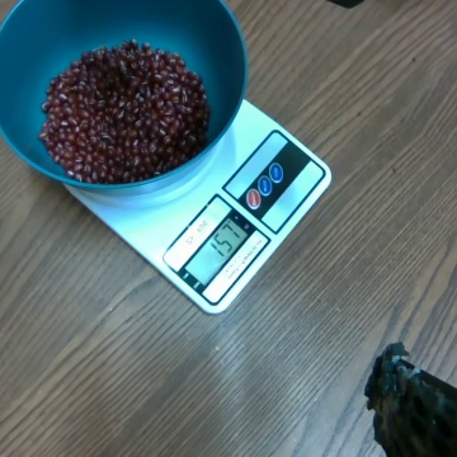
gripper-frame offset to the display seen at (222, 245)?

right: 3.2 cm, down: 7.7 cm, forward: 20.6 cm

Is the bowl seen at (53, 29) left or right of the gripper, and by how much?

left: 9.3 cm

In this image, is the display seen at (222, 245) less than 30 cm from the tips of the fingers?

yes

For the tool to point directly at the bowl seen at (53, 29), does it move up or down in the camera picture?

up

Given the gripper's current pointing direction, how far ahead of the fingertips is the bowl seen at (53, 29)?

26.5 cm

